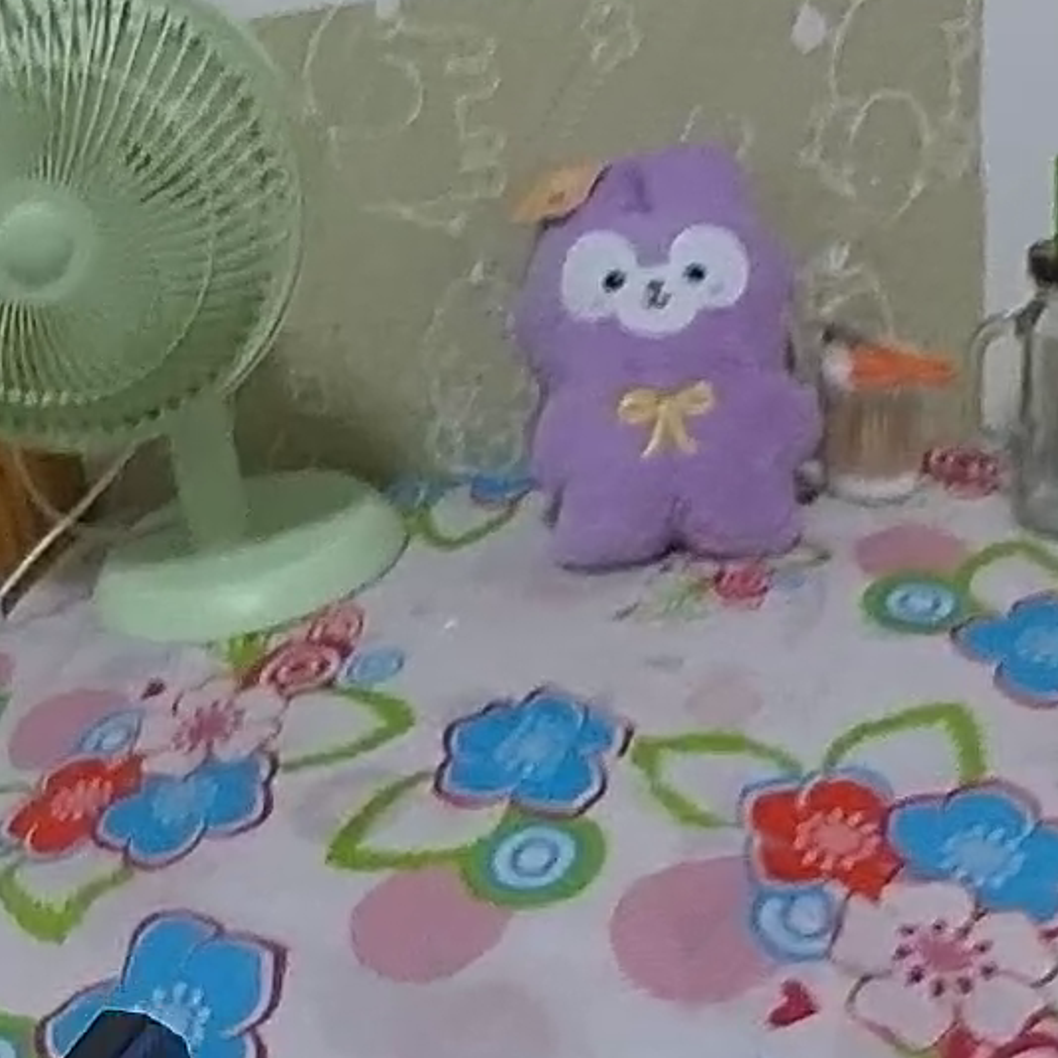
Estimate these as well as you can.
Prompt: Is the ribbed green fan lost if only the left half of the frame is kept?
Response: no

Prompt: Which way do you tap the ribbed green fan, right or left in this view, to close the gap between it and the fuzzy purple plush?
Response: right

